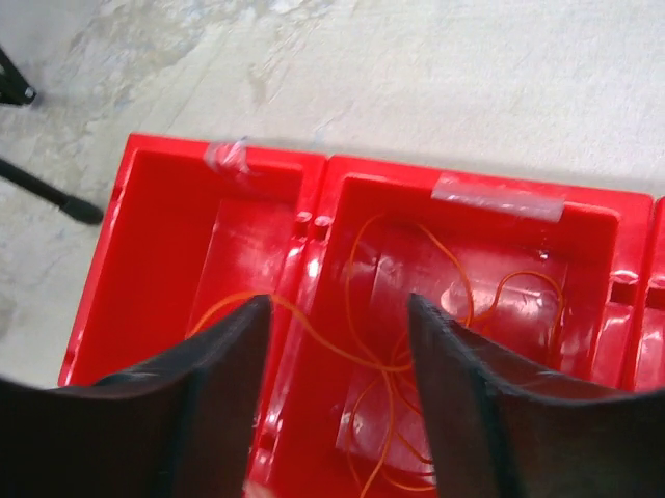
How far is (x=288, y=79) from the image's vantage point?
286mm

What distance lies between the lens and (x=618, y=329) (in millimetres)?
132

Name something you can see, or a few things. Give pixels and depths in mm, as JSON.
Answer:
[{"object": "tray", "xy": [188, 145], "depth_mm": 203}]

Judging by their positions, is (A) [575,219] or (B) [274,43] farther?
(B) [274,43]

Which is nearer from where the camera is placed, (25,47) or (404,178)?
(404,178)

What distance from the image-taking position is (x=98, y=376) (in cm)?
22.2

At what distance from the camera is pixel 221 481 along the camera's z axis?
9.1cm

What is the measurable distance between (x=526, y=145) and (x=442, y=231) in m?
0.070

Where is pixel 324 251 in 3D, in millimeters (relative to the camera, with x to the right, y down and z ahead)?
(-7, -2, 170)

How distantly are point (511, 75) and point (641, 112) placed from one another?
0.069 m

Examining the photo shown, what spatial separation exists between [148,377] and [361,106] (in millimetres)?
228

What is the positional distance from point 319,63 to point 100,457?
0.277 metres

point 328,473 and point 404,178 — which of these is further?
point 328,473

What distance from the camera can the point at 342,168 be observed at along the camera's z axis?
17.3cm

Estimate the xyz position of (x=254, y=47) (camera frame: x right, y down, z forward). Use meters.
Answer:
(-0.064, -0.155, 0.301)

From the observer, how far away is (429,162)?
0.243 metres

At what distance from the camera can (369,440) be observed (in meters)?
0.227

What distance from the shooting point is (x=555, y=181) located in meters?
0.218
